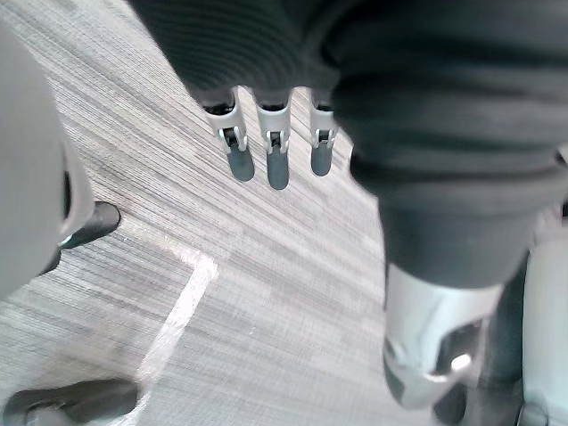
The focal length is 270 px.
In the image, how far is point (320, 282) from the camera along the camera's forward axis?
65.0cm

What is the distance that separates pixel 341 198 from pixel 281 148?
0.56 meters

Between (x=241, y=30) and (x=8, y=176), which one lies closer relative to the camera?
(x=241, y=30)

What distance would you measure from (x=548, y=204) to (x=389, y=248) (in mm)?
37

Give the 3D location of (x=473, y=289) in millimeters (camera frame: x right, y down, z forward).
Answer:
(51, 21, 71)

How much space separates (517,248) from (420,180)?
3.6 cm

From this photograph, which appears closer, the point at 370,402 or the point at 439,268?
the point at 439,268

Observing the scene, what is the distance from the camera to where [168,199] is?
532mm

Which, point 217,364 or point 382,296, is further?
point 382,296

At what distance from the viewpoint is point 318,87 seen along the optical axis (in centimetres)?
7.2

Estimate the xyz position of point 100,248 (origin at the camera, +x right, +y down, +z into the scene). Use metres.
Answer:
(-0.316, 0.061, 0.474)

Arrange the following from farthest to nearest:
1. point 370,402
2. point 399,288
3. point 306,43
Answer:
1. point 370,402
2. point 399,288
3. point 306,43

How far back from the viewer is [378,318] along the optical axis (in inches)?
27.99

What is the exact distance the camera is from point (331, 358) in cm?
63.4

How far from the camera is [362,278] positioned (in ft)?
2.31

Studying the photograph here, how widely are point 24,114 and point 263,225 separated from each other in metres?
0.46

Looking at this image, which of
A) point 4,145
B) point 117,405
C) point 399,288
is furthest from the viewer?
point 117,405

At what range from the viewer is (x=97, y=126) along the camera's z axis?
49.7 centimetres

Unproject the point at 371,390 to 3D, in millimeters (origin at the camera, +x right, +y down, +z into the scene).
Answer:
(225, 457, 674)

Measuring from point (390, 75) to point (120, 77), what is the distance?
2.039 feet

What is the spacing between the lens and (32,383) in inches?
16.07

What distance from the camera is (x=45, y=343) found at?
42.3cm

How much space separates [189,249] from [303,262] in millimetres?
258
